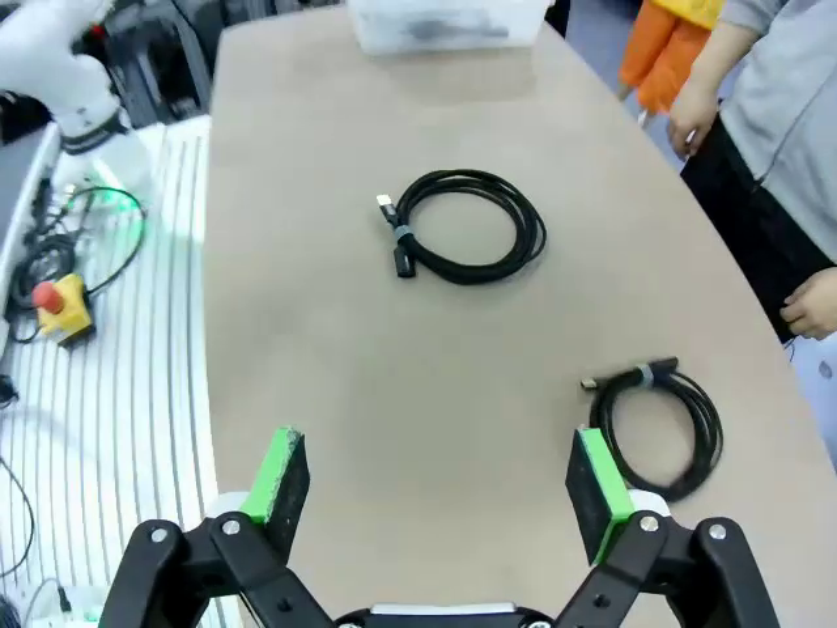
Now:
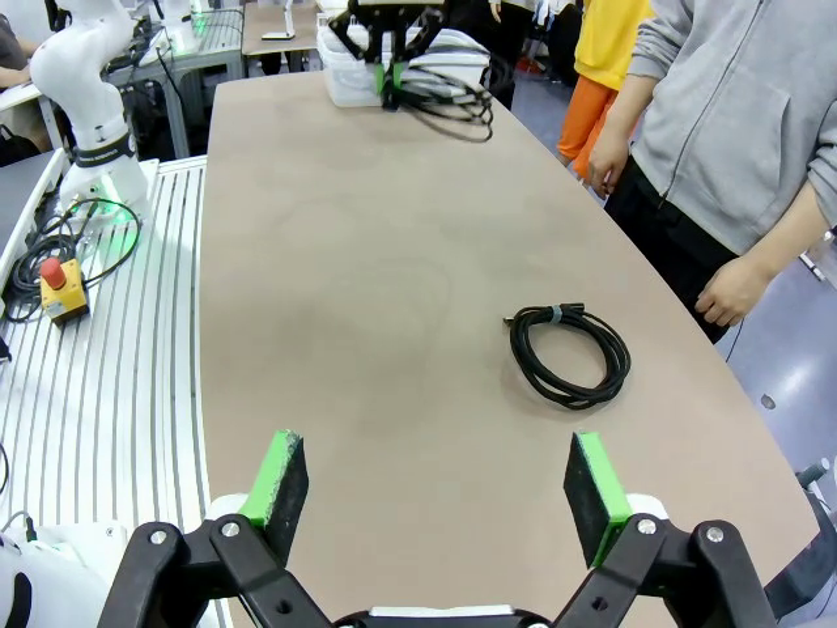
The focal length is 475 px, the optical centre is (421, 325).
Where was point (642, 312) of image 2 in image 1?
[739, 356]
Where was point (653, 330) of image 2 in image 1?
[748, 382]
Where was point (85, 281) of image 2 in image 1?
[89, 293]
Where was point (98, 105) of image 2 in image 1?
[75, 86]
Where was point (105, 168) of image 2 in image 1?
[96, 152]
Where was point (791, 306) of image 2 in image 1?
out of view
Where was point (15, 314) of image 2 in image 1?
[20, 334]
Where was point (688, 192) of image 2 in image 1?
[789, 183]
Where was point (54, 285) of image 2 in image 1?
[52, 310]
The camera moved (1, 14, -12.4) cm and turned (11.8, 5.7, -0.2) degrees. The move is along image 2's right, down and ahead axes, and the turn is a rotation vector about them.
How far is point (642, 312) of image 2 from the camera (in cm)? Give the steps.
Same point in image 1: (739, 356)
Lens distortion: too large to triangulate
Depth ≈ 56.2 cm
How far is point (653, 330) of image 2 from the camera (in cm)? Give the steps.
Same point in image 1: (748, 382)
Lens distortion: too large to triangulate
Depth ≈ 54.4 cm
